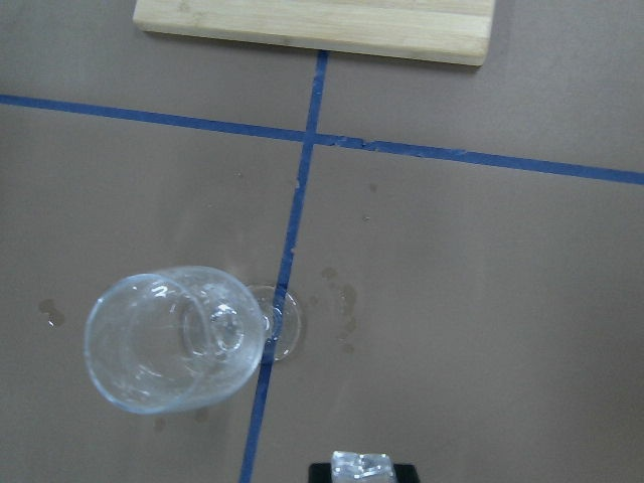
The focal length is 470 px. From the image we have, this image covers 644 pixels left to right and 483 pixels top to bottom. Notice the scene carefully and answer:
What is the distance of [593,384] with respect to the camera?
14.24 inches

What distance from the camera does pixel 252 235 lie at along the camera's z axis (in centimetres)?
41.8

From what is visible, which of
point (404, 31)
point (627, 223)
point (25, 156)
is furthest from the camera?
point (25, 156)

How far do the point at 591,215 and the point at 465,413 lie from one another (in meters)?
0.189

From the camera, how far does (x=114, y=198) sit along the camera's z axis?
44.2cm

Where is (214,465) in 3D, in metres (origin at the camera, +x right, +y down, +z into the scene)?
(-0.092, 0.192, 0.396)

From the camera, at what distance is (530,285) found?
1.240 ft

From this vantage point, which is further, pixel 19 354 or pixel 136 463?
pixel 19 354

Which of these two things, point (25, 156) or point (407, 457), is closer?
point (407, 457)

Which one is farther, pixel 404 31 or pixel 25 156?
pixel 25 156

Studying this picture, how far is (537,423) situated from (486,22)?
13.01 inches

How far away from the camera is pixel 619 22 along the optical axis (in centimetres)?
39.4

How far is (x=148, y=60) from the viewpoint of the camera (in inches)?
18.00

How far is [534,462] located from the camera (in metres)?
0.361

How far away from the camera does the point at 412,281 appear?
39.2cm

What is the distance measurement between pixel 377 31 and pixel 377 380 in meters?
0.300

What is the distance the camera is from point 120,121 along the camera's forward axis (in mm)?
453

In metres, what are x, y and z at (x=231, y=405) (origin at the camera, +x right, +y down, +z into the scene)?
(-0.079, 0.142, 0.401)

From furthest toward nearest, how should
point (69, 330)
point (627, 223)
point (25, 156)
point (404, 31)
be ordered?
1. point (25, 156)
2. point (69, 330)
3. point (404, 31)
4. point (627, 223)

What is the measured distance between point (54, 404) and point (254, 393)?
0.189m

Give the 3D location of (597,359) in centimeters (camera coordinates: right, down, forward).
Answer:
(21.5, 9.4, 36.4)

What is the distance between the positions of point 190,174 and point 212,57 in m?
0.116

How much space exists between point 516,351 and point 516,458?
0.082 meters
